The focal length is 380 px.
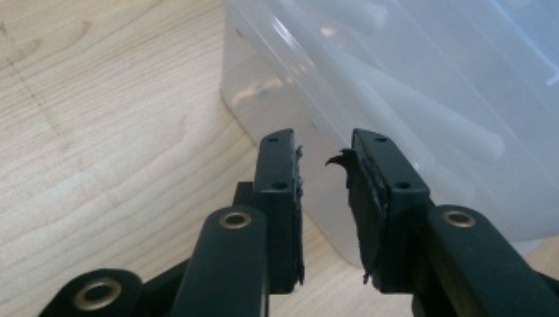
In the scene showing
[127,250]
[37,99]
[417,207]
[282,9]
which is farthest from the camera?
[37,99]

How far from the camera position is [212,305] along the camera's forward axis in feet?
0.182

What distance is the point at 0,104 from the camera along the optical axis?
0.237 m

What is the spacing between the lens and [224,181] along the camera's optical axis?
24.5 cm

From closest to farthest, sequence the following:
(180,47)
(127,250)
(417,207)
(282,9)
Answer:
(417,207) < (282,9) < (127,250) < (180,47)

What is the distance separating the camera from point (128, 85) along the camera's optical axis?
0.842ft

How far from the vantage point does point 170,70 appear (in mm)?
266

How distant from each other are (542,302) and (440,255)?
0.018m

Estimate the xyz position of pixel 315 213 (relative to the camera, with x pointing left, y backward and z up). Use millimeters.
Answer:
(-23, -237, -35)

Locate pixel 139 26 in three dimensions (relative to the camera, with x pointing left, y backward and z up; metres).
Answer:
(0.100, -0.274, 0.094)

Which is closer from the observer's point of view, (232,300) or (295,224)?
(232,300)

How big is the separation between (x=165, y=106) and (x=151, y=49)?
0.151 feet

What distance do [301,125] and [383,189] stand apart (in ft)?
0.374

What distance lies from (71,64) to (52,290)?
0.142m

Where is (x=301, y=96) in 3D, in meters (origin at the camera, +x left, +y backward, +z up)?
(-0.010, -0.164, 0.027)

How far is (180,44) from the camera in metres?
0.276

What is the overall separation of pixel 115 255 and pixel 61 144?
0.252 feet

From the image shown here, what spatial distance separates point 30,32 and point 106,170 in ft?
0.366

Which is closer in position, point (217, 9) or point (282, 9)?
point (282, 9)

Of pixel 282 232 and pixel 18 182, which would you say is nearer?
pixel 282 232

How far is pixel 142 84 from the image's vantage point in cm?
25.9

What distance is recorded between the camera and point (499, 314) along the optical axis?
51 mm

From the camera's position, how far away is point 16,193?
0.221 meters
